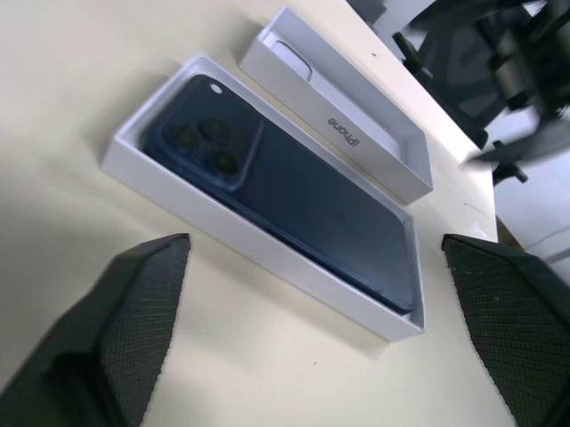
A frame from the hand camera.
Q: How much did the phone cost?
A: I can't tell the phone's price from this photo.
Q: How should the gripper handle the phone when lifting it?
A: Gently, by its long side edges.
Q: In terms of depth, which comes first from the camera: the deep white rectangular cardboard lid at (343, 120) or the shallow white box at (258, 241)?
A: The shallow white box, it seems.
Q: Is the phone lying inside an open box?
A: Yes, the phone is lying in an open white box.
